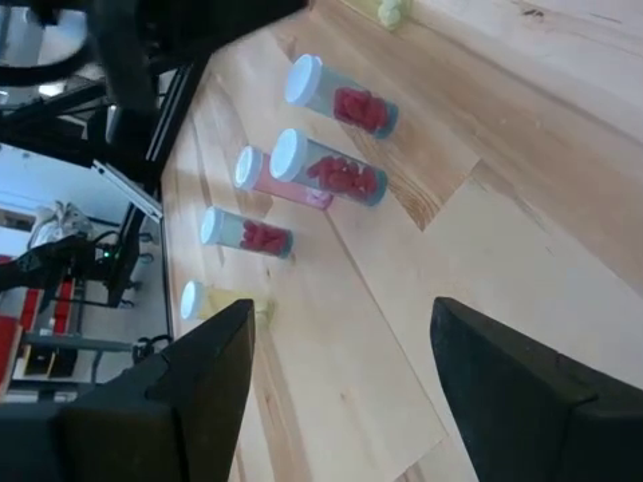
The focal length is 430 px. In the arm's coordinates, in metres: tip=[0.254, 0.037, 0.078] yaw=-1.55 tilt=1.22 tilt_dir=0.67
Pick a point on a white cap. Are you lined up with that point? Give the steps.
White cap: at (306, 72)
Going straight down, the gripper lands at: (537, 356)
Offset right in the image ≈ -0.042 m
Offset up in the image ≈ 0.140 m
Image right, in the arm's axes = (cos(yaw), sin(yaw)) = (cos(-1.55), sin(-1.55)) = (0.021, -1.000)
Image up, in the arm's axes = (-sin(yaw), cos(yaw)) = (1.000, 0.021)
Move = offset right × image right + offset up × image up = -0.042 × (0.021, -1.000) + 0.140 × (1.000, 0.021) = (0.139, 0.045) m
Target = tip + move = (0.254, 0.037) + (0.139, 0.045) = (0.393, 0.082) m
Length of the move = √(0.139² + 0.045²) = 0.146 m
Lined up (within 0.02 m)? 0.146 ≥ 0.02, so no
